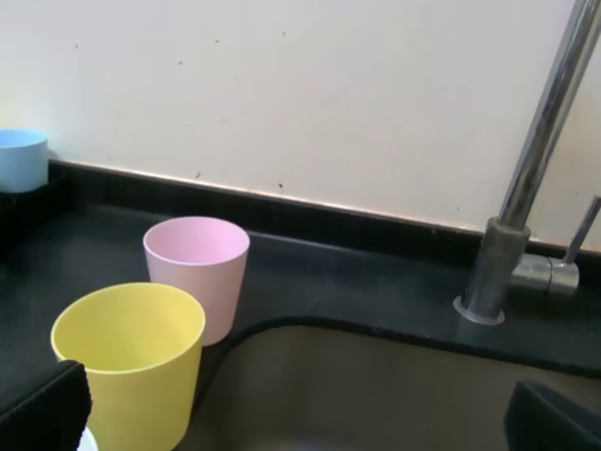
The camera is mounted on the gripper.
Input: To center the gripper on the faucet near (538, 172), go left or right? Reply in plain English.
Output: Right!
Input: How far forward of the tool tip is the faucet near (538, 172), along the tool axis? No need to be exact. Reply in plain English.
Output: I'd say 28 cm.
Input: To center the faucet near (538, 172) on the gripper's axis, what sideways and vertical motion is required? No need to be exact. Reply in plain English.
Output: It's 19 cm right and 4 cm down.
